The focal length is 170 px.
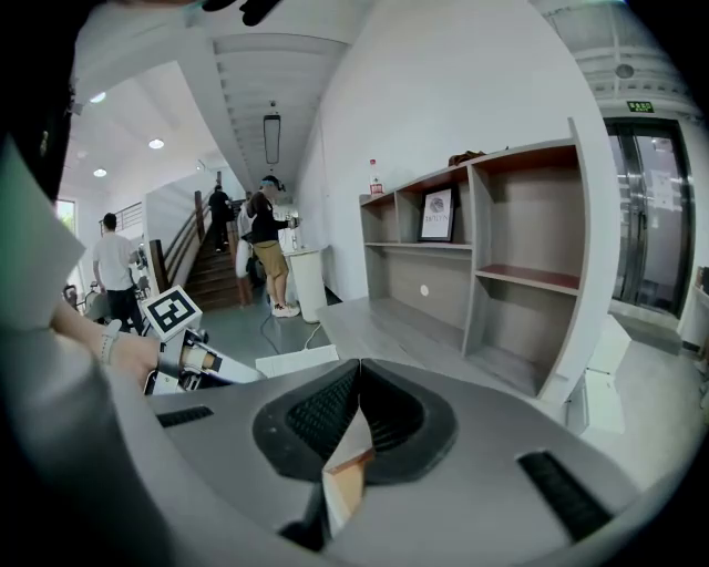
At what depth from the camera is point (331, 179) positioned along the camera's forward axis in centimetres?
156.5

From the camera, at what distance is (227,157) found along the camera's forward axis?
6.524 ft

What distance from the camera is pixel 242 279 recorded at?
2.315 meters

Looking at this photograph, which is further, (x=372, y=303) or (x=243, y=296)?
(x=243, y=296)

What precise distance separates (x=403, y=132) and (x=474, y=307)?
0.796 m

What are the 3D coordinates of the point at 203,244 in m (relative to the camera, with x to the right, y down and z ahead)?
(-3.929, -0.871, 3.326)

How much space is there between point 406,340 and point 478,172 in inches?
23.01

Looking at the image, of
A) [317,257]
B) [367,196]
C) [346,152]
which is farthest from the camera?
[317,257]

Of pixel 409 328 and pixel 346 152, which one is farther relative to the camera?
pixel 346 152

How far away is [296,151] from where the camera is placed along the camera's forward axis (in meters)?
2.592

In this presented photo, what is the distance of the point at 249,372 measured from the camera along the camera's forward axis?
0.600 ft

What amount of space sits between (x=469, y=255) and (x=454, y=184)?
0.252m

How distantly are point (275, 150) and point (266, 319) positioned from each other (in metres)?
2.439

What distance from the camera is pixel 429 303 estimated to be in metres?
0.732

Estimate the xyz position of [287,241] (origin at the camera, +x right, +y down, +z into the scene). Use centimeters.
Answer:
(-183.3, -95.4, 414.0)

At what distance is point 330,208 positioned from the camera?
1744mm

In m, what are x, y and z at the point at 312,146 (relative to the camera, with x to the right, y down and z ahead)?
(-0.644, -1.909, 2.014)

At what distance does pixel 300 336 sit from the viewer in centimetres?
151.6

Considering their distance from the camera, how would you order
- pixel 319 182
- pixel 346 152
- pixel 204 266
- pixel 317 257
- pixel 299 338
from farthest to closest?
pixel 204 266, pixel 319 182, pixel 317 257, pixel 299 338, pixel 346 152

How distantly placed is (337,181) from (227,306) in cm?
276.0

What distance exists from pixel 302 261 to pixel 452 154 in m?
1.471

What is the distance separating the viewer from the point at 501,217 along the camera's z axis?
1.255ft

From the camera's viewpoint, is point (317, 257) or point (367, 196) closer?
point (367, 196)
